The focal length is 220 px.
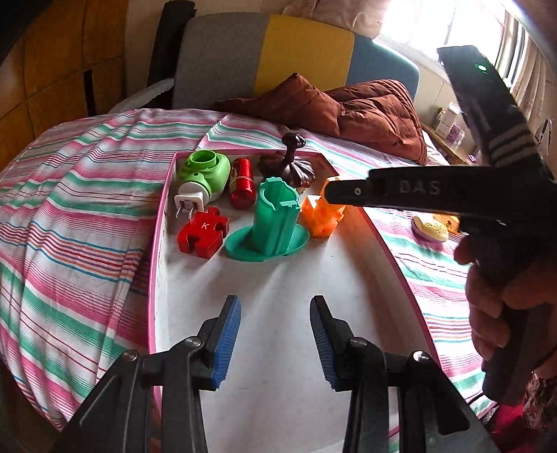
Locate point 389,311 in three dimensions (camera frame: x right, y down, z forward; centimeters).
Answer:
(9.9, 7.3, 16.4)

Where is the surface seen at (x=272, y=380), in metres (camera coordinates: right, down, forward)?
(-0.004, 0.099, 0.116)

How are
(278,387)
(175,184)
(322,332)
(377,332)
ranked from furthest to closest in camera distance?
(175,184), (377,332), (278,387), (322,332)

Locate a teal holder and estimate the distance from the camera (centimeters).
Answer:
(274, 222), 15.2 centimeters

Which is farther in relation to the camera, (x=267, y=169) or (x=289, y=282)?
(x=267, y=169)

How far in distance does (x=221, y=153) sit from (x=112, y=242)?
0.510 ft

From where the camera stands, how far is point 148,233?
17.7 centimetres

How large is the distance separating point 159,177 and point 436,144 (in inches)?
47.06

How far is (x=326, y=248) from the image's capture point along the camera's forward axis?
200mm

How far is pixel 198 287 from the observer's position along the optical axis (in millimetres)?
152

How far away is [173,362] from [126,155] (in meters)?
0.33

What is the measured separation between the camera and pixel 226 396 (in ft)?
0.34

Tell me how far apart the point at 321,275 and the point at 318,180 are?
5.41 inches

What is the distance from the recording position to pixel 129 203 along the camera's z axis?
0.662 feet

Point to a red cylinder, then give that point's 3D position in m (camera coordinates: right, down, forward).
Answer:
(243, 187), at (-0.033, -0.038, 0.203)

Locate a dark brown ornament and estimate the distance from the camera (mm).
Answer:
(289, 165), 221 mm

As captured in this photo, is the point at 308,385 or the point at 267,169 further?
the point at 267,169

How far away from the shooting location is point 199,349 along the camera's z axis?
0.07 meters

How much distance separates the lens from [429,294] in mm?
193

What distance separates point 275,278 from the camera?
16.9cm
